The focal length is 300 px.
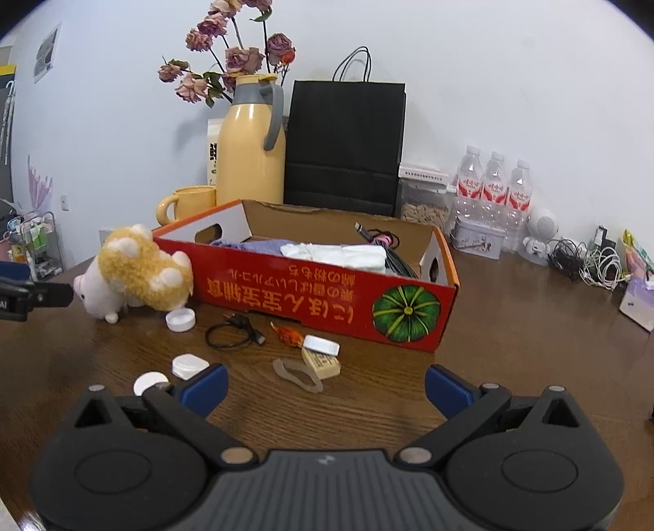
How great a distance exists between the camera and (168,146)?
2.672ft

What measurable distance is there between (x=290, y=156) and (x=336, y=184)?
12.6cm

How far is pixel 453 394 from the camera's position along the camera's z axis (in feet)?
0.340

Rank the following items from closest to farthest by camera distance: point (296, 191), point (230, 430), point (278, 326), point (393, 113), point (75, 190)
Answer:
point (230, 430), point (278, 326), point (393, 113), point (296, 191), point (75, 190)

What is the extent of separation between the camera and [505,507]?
0.036 metres

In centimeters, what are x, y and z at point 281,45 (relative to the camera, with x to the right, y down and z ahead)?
(-9.4, -50.1, 45.2)

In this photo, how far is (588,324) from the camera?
345 millimetres

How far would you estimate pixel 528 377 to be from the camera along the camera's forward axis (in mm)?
241

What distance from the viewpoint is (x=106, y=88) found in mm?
763

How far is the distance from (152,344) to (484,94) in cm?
78.9

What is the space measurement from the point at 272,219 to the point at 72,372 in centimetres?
38.3

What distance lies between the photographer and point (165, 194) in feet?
2.935

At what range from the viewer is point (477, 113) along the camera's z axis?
554 millimetres

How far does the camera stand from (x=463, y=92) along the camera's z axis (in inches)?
21.33

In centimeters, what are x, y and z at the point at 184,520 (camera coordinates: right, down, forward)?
(-2.3, 3.7, 3.5)

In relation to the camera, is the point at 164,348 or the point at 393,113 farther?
the point at 393,113

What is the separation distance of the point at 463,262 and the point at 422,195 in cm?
16.1

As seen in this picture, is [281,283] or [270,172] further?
[270,172]

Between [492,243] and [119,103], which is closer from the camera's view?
[492,243]

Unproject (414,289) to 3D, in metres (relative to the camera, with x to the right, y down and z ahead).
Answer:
(0.072, -0.004, 0.245)

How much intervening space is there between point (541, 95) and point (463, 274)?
0.530 m

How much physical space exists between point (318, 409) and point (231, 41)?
3.110 ft

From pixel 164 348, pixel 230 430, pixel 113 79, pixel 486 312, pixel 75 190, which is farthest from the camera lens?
pixel 75 190
